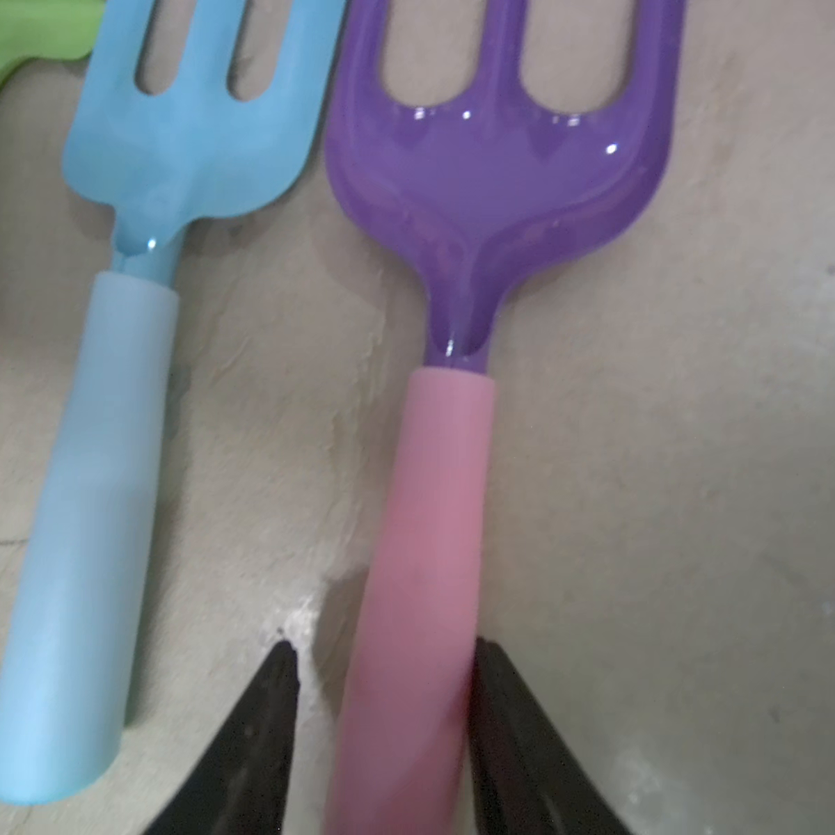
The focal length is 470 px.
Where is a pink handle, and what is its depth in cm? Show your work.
Pixel: (408, 680)
Edges: (363, 598), (477, 614)
Size in pixels = √((477 − 363)² + (614 − 598)²) = 115 px
Actual size ≈ 2.1 cm
Distance from the camera = focal length × actual size / size in pixels = 470 × 2.1 / 115 = 8.6 cm
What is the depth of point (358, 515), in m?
0.109
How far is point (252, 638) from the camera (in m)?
0.112
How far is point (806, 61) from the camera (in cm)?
9.6
